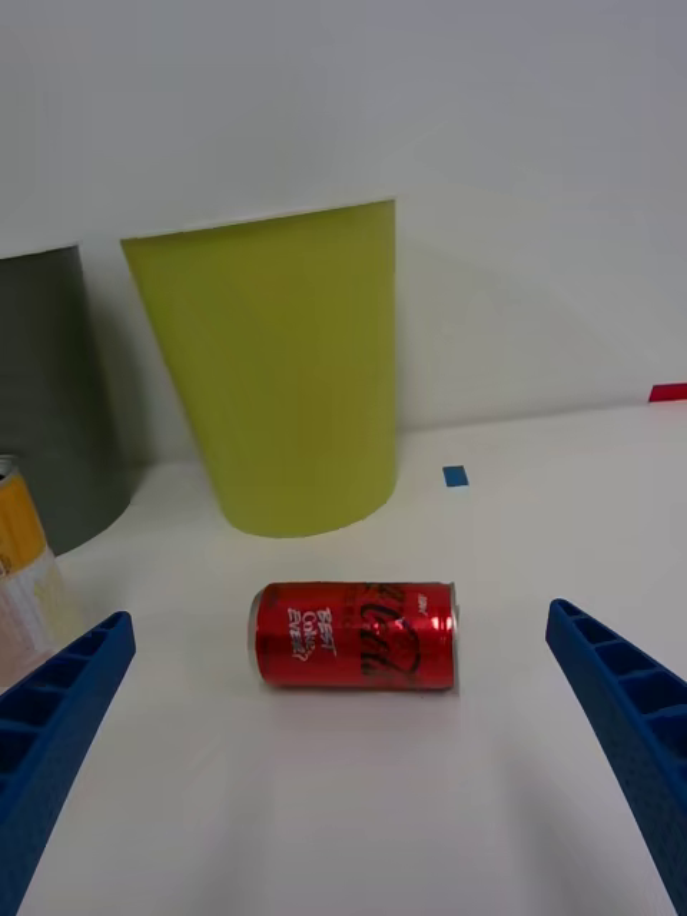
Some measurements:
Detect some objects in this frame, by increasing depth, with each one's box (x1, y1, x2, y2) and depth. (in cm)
1. red soda can: [249, 583, 458, 690], 26.8 cm
2. yellow-green bin: [122, 200, 395, 537], 35.6 cm
3. dark gray bin: [0, 248, 130, 554], 42.4 cm

